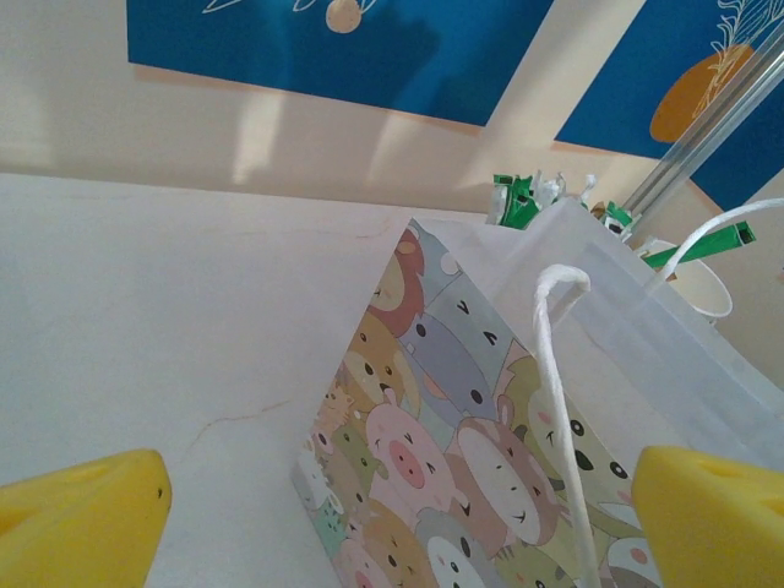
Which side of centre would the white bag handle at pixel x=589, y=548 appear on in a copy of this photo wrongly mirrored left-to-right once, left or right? left
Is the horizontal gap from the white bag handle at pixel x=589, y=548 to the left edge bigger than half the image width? yes
